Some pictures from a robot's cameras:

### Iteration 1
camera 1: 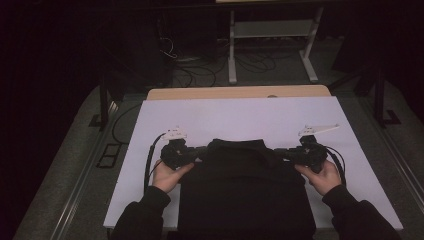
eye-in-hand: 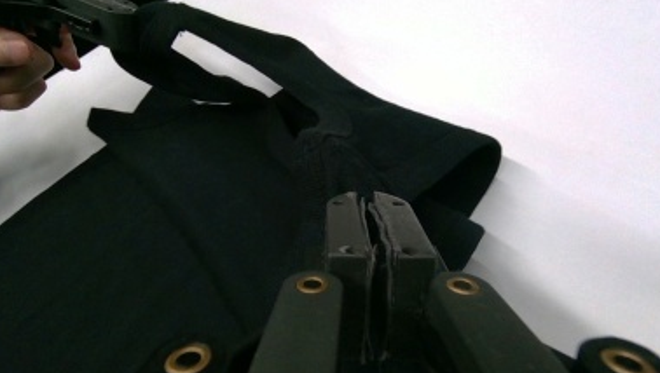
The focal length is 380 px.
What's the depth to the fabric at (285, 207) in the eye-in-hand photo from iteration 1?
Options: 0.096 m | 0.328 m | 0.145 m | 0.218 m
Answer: 0.218 m

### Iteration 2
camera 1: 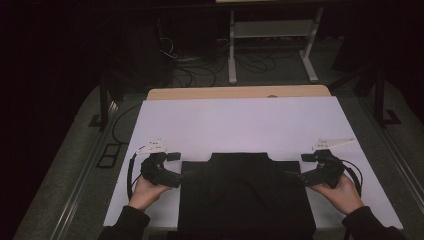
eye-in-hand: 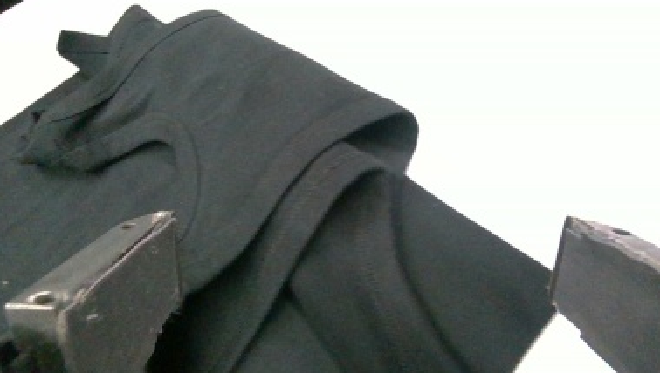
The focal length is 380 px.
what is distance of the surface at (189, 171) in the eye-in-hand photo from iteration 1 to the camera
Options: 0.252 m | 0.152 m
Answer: 0.252 m
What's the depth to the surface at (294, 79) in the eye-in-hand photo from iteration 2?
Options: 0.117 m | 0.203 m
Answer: 0.203 m
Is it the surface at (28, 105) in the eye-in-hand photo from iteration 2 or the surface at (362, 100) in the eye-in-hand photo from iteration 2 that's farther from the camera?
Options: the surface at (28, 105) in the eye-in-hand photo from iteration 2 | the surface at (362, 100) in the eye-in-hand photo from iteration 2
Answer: the surface at (28, 105) in the eye-in-hand photo from iteration 2
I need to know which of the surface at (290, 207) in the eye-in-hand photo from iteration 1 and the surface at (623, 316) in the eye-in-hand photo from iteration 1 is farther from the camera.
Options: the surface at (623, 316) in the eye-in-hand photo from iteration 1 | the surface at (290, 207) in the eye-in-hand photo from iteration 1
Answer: the surface at (290, 207) in the eye-in-hand photo from iteration 1
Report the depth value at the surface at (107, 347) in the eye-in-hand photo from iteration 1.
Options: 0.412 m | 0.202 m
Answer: 0.202 m
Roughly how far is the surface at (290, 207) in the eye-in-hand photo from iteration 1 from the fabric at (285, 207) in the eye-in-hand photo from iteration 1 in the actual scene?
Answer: 0.003 m
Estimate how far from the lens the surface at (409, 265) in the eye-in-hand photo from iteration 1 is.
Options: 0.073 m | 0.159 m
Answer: 0.073 m
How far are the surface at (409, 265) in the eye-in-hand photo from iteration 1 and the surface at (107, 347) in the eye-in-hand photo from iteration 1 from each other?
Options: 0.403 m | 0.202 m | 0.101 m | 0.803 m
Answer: 0.202 m
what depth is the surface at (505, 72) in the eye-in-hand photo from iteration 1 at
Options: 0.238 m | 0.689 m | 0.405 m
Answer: 0.238 m
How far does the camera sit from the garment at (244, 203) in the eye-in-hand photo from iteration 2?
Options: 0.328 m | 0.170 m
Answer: 0.170 m
